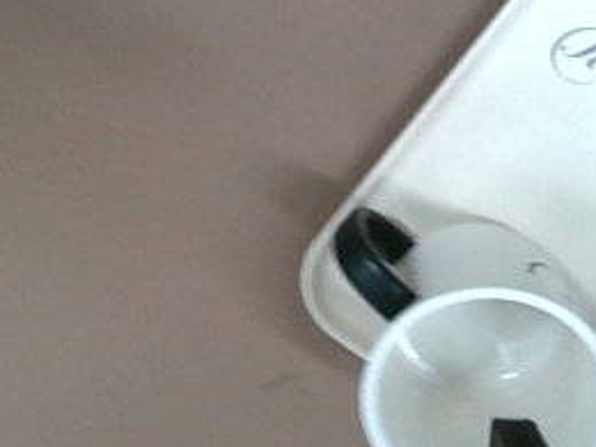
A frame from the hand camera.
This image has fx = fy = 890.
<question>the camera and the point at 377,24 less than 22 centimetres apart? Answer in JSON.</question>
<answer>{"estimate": false}</answer>
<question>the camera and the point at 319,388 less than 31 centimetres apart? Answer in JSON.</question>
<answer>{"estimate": false}</answer>
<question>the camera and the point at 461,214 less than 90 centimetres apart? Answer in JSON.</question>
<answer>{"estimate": true}</answer>
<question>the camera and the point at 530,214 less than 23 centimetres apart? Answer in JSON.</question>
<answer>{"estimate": false}</answer>
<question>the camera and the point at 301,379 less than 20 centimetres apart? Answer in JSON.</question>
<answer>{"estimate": false}</answer>
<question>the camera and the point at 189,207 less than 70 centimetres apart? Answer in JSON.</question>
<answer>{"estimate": true}</answer>
